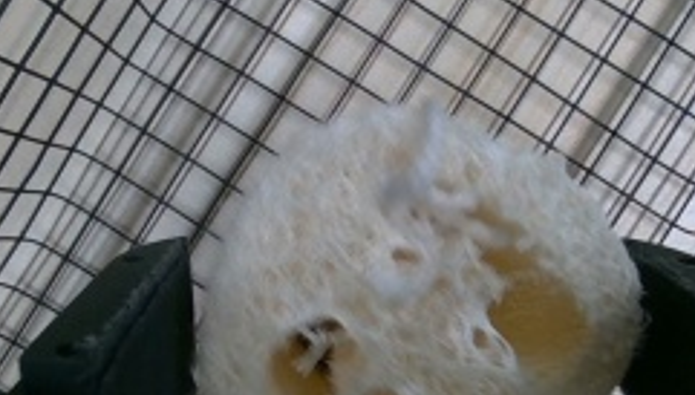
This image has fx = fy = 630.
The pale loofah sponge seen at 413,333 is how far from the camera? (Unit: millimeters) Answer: The pale loofah sponge seen at 413,333 sits about 70 mm away.
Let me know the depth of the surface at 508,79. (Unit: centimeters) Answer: 16.5 cm or so.
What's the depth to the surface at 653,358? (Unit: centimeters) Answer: It's about 8.4 cm away.
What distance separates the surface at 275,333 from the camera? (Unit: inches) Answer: Estimated at 2.8 in.
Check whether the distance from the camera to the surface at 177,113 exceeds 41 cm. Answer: Nope.
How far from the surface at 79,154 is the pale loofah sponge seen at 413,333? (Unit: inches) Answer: Estimated: 4.8 in.
